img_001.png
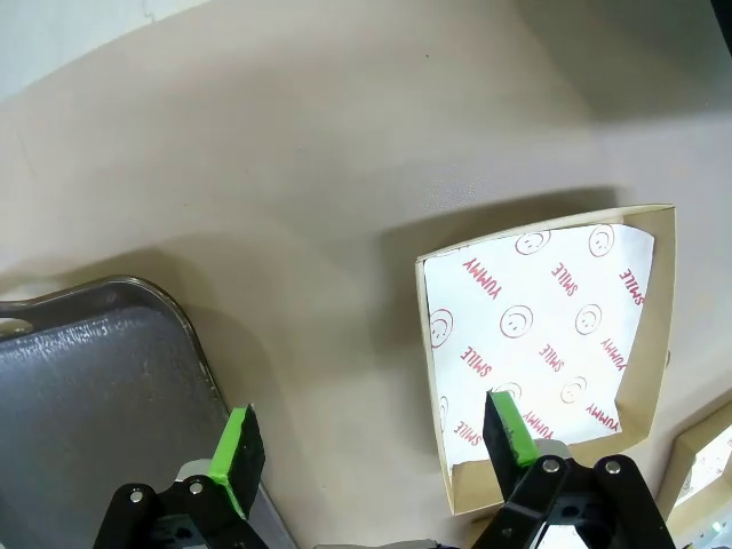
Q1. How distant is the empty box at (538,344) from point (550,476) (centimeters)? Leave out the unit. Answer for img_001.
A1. 12.1

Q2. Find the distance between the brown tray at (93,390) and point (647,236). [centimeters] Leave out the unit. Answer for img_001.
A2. 30.3

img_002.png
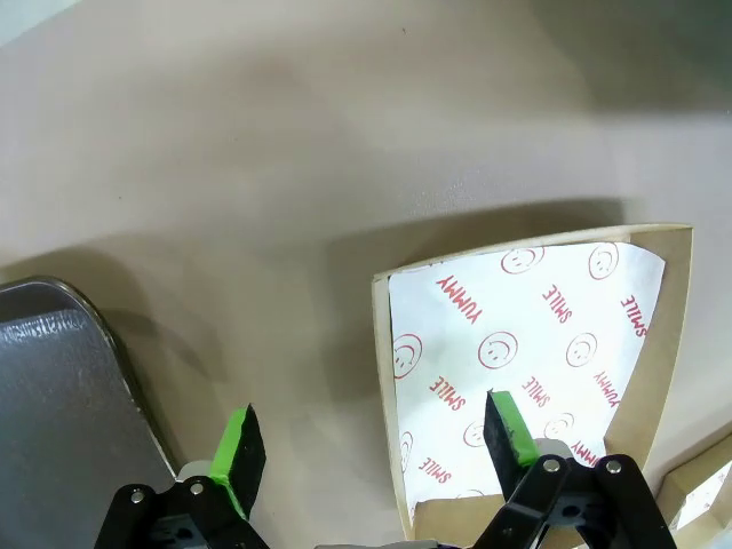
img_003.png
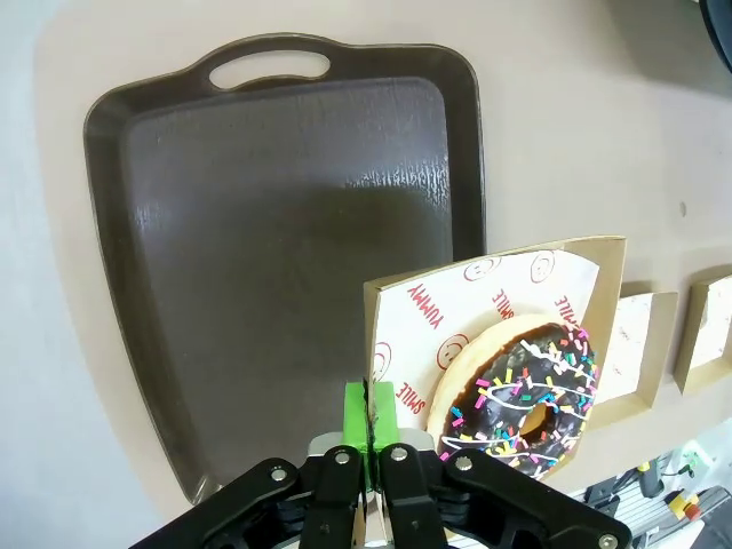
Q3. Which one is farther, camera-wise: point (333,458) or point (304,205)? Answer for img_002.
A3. point (333,458)

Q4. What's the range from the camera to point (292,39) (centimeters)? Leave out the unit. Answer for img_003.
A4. 23.4

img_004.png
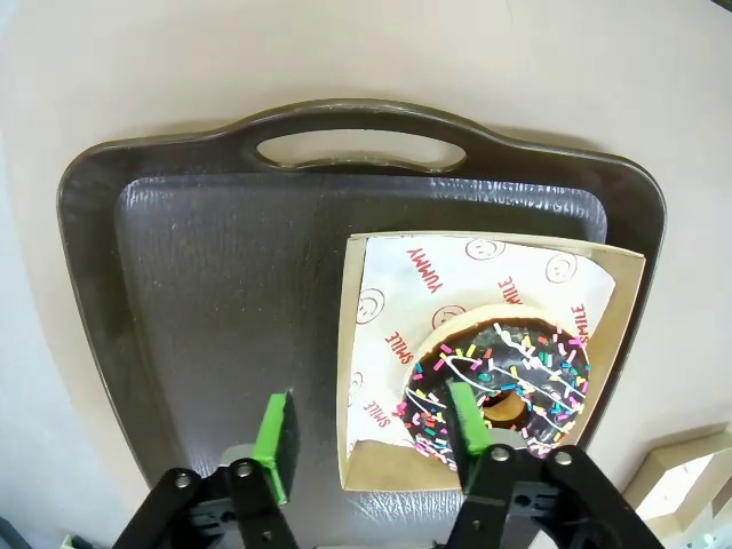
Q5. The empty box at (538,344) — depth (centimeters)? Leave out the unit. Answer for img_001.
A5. 19.8

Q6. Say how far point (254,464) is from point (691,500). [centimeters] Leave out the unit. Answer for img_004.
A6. 46.7

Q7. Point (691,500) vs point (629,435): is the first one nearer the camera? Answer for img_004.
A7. No

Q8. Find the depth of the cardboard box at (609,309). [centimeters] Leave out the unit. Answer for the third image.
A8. 16.3

